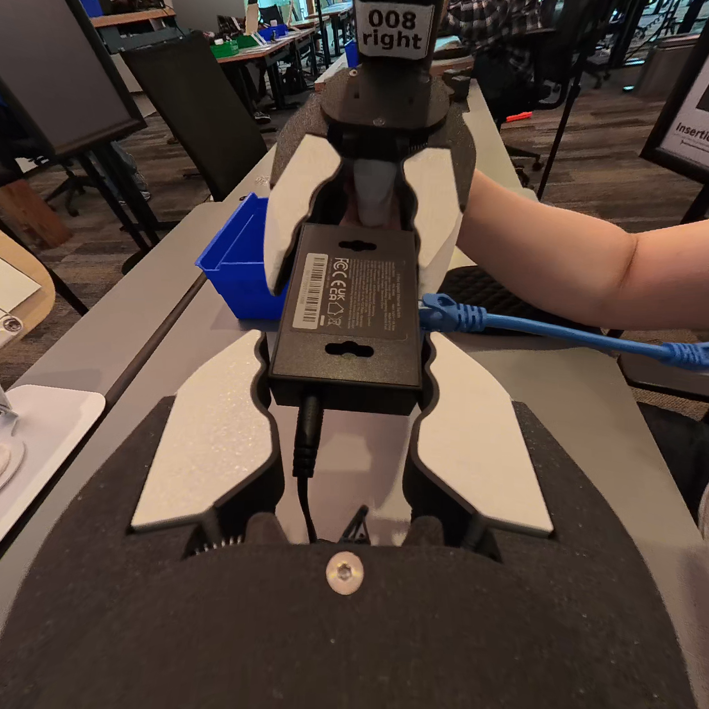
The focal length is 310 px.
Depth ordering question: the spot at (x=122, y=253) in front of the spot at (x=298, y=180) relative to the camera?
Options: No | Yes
No
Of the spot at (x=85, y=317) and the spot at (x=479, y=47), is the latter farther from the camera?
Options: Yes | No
Yes
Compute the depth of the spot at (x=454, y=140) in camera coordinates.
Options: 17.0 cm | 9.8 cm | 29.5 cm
17.0 cm
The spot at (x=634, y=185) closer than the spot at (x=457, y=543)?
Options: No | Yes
No
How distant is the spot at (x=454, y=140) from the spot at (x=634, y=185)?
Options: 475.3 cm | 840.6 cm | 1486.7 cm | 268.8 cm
268.8 cm
